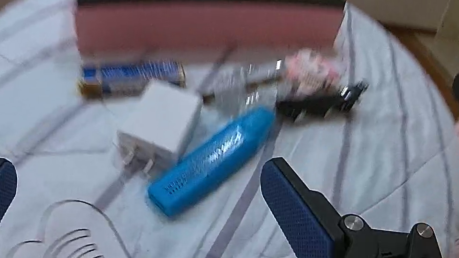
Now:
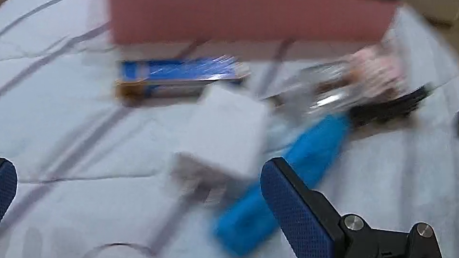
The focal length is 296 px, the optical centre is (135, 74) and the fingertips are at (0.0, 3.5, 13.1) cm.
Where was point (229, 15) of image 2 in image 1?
[176, 26]
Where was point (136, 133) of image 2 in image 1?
[92, 121]
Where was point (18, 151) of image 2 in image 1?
[0, 135]
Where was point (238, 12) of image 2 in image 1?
[184, 23]
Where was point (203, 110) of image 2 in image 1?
[143, 102]
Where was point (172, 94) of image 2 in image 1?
[124, 90]
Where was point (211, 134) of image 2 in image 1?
[146, 118]
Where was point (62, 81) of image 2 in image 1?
[37, 83]
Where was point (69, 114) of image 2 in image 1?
[41, 107]
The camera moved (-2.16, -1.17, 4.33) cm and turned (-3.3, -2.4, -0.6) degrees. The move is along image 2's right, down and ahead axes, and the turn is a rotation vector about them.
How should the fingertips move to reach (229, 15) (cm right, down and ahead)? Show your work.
Same point in image 1: (176, 26)
Lens distortion: too large to triangulate
Depth by eye ~ 20.2 cm
Right of the camera ~ 6.7 cm
Down from the camera ~ -4.3 cm
Offset = (right, down, depth) - fingertips = (6.7, -4.3, 20.2) - (0.0, 3.5, 13.1) = (6.7, -7.8, 7.1) cm
Between the fingers? no
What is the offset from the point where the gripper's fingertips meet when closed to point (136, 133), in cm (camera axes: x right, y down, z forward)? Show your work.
Same point in image 1: (92, 121)
Lens distortion: small
Without the rotation = (92, 121) rotated by (3.3, 2.4, 0.6) degrees = (104, 103)
Parallax in x = 104 - 136 = -32 px
Pixels from centre = 104 - 135 = -31 px
Depth = (focal length * move right - pixels from centre * move ahead) / parallax = (296 * (-2.16) - (-31) * 4.33) / (-32) = (-639.36 - (-134.23)) / (-32) = -505.13 / (-32) = 15.8 cm
Right of the camera = (x - centre x) * depth / focal length = (136 - 135) * 15.8 / 296 = 0.1 cm
Down from the camera = (y - centre y) * depth / focal length = (133 - 74) * 15.8 / 296 = 3.1 cm
Offset = (right, down, depth) - fingertips = (0.1, 3.1, 15.8) - (0.0, 3.5, 13.1) = (0.1, -0.4, 2.7) cm
Between the fingers? no
